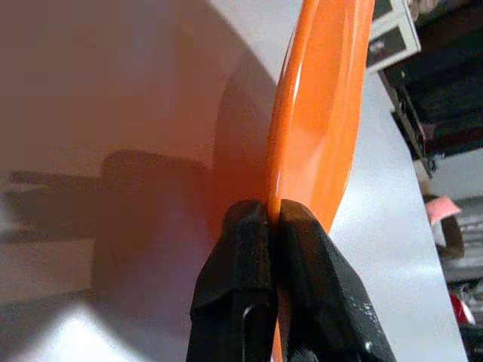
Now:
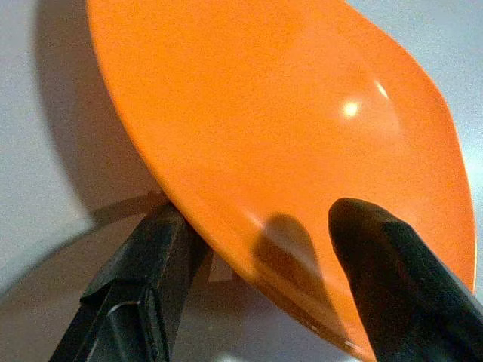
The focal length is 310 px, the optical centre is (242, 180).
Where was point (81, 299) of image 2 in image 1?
on the gripper
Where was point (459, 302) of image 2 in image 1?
on the gripper
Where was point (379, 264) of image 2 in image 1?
on the gripper
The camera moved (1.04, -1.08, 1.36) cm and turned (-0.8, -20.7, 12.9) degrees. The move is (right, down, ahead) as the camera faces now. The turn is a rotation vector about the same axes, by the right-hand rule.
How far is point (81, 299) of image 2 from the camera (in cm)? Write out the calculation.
Same point in image 1: it moves with the camera, so can't triangulate
Estimated depth: about 6.0 cm
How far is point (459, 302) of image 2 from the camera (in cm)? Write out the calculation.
Same point in image 1: it moves with the camera, so can't triangulate
Estimated depth: about 5.8 cm
